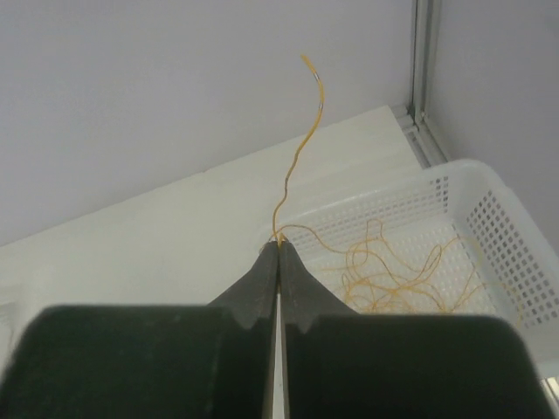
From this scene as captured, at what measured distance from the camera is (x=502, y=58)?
0.411 m

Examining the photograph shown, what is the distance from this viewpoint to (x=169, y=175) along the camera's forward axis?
0.753 metres

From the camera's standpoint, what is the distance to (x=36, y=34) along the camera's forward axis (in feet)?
1.522

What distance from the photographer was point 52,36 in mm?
470

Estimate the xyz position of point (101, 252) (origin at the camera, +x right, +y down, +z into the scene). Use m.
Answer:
(-0.393, 0.094, 0.740)

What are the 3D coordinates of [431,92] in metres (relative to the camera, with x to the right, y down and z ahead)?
(0.294, -0.227, 0.655)

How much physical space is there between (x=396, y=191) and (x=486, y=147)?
6.08 inches

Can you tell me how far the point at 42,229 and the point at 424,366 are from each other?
0.982 m

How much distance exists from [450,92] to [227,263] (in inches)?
19.64

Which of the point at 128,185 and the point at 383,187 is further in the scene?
the point at 128,185

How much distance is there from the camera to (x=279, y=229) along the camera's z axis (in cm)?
52.3

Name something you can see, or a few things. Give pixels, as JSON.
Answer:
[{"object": "single yellow-orange strand", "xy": [293, 167]}, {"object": "yellow-orange cables", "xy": [393, 279]}]

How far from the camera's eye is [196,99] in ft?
1.991

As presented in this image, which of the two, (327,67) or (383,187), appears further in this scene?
(327,67)

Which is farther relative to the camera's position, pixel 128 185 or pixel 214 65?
pixel 128 185

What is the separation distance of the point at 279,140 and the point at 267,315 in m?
0.689

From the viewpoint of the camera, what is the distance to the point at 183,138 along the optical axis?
0.674m

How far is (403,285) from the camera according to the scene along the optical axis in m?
0.531
